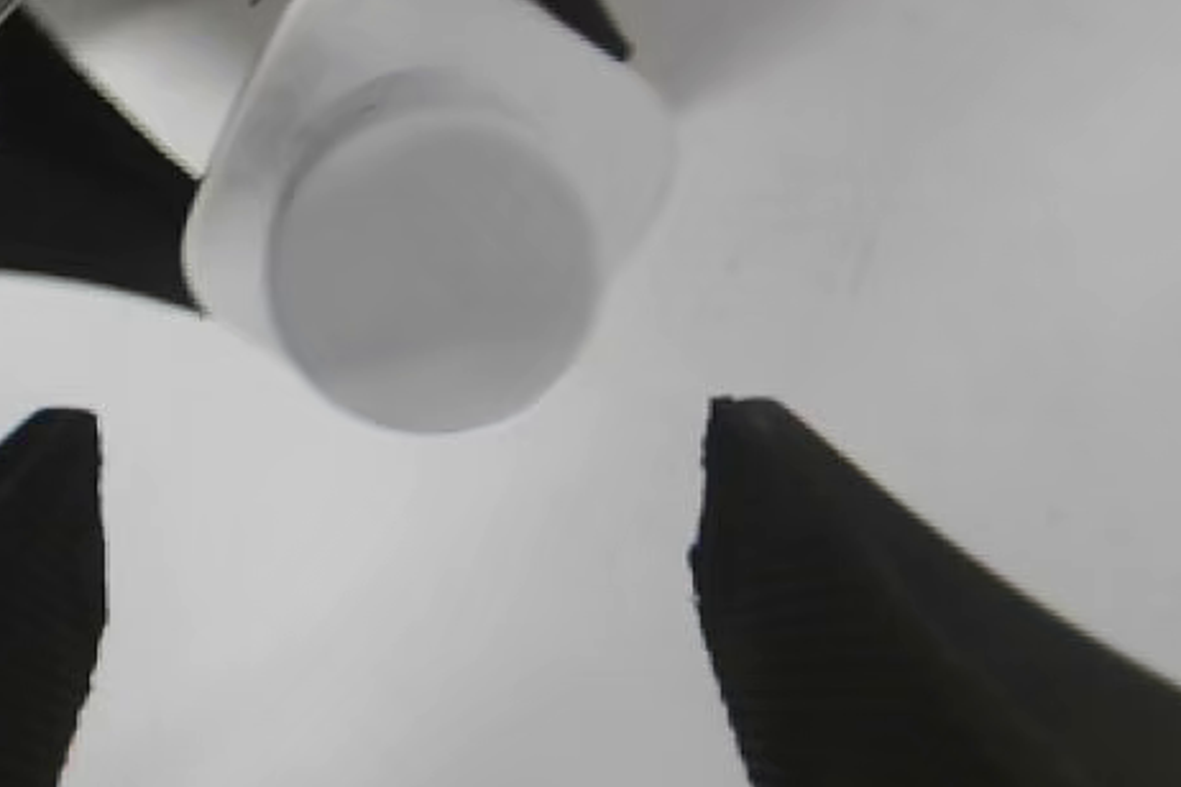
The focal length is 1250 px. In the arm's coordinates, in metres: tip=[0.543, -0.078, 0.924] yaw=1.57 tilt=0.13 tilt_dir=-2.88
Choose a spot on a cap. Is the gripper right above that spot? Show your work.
Cap: at (433, 269)
Spot straight below the gripper: (413, 387)
Error right in the picture ≈ 0.003 m
Error up in the picture ≈ 0.014 m
Picture right, in the arm's axes = (cos(yaw), sin(yaw)) = (cos(1.57), sin(1.57)) = (0.001, 1.000)
Picture up, in the arm's axes = (-sin(yaw), cos(yaw)) = (-1.000, 0.001)
Move = error right · picture right + error up · picture up = 0.003 · (0.001, 1.000) + 0.014 · (-1.000, 0.001) = (-0.014, 0.003) m
New position = tip + move = (0.543, -0.078) + (-0.014, 0.003) = (0.529, -0.075) m
Length of the move = √((-0.014)² + 0.003²) = 0.014 m
Lined up (within 0.02 m)? 0.014 < 0.02, so yes
